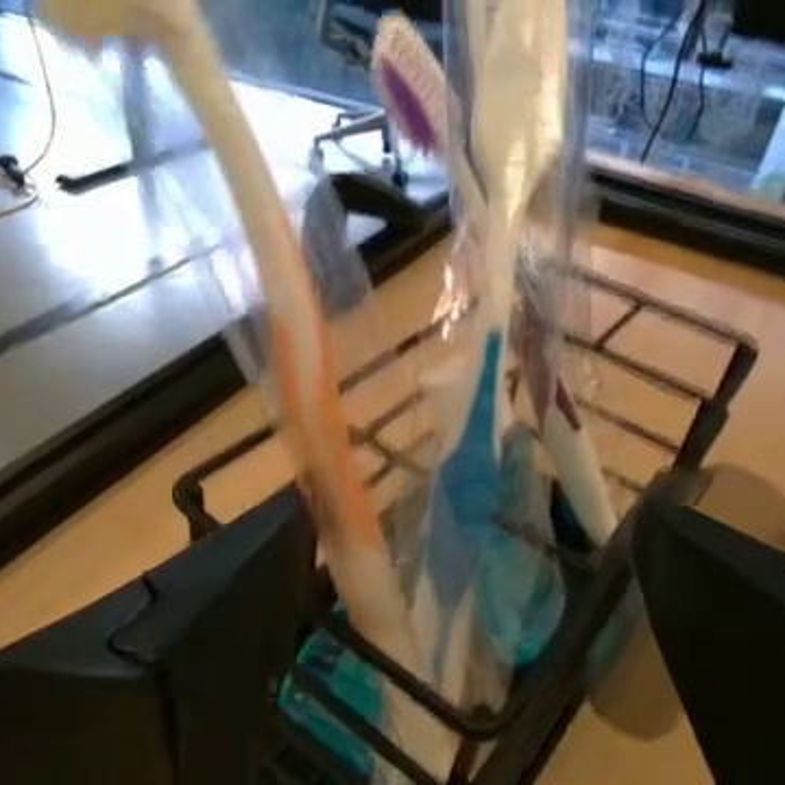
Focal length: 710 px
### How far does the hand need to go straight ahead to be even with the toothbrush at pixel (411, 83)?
78 mm

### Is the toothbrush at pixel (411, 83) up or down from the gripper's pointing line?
up

